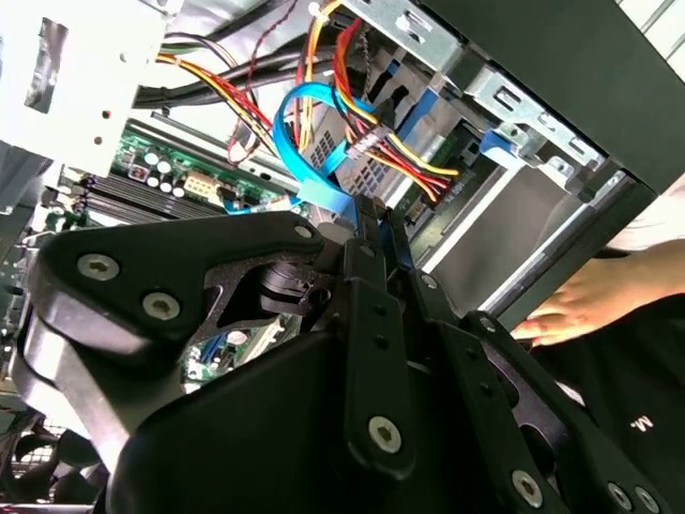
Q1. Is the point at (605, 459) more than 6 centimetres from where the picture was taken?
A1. yes

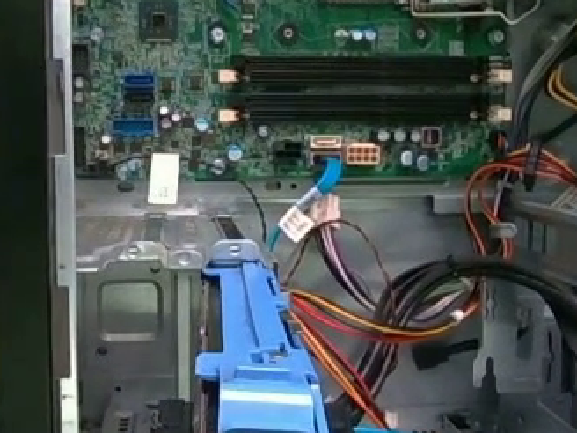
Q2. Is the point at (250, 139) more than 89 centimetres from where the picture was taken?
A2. no

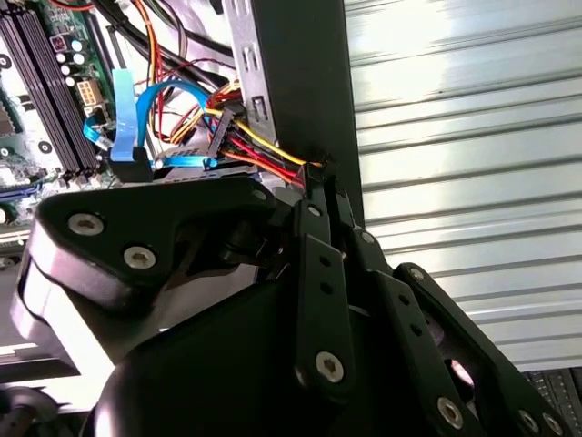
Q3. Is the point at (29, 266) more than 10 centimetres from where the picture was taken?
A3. no

